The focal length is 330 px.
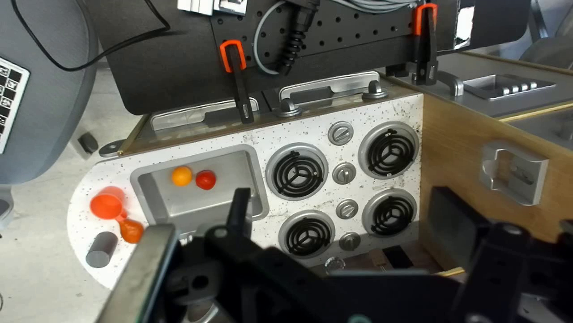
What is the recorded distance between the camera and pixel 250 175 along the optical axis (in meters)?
0.73

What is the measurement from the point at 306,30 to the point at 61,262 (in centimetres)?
141.8

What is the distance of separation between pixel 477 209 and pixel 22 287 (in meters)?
1.68

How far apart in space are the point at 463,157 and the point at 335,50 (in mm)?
304

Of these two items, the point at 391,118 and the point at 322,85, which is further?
the point at 322,85

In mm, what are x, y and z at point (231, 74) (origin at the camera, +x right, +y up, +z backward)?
(-77, 123, -462)

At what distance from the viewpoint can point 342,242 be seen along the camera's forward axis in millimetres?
773

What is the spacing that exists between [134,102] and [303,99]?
0.37m

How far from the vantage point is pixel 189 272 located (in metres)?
0.11

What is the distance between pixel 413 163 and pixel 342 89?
0.23m

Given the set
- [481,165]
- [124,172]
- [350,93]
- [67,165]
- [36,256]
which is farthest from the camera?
[36,256]

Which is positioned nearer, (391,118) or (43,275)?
(391,118)

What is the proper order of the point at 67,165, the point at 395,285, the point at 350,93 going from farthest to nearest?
1. the point at 67,165
2. the point at 350,93
3. the point at 395,285

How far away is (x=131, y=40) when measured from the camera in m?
0.42

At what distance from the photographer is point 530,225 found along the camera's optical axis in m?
0.47

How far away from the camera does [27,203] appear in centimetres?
119.9

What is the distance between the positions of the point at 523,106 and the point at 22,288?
1.80m

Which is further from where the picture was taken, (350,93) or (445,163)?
(350,93)

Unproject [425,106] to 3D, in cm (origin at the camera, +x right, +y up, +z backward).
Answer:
(28.2, 11.2, -66.3)

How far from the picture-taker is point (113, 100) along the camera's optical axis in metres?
1.08

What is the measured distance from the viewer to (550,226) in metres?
0.44

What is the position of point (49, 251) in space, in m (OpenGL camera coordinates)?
(-0.937, -0.357, -1.304)

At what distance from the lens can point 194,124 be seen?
0.72 m
